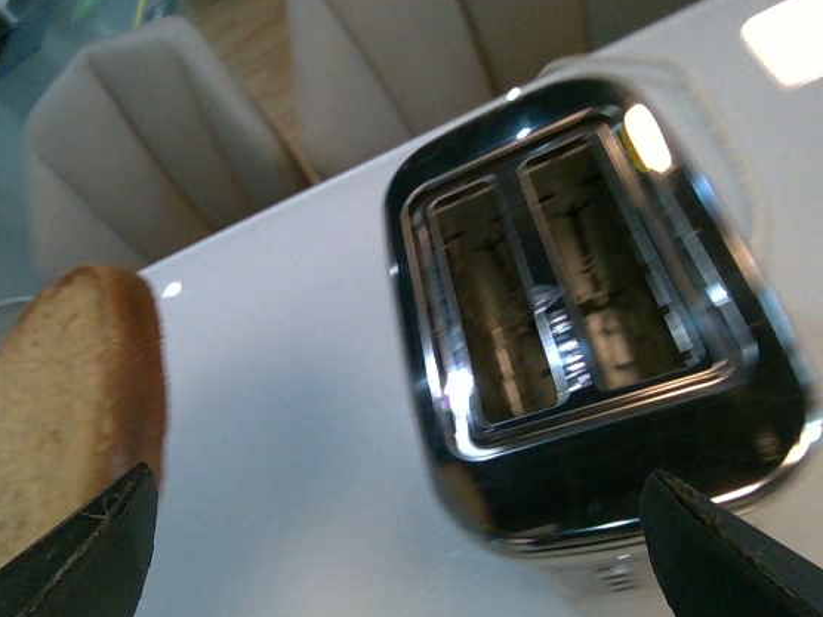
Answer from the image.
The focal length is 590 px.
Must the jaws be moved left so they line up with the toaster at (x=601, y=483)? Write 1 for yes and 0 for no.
0
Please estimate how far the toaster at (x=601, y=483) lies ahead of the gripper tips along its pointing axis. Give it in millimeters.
93 millimeters.
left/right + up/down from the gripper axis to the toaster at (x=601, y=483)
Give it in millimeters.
Right: 87 millimeters, down: 83 millimeters.
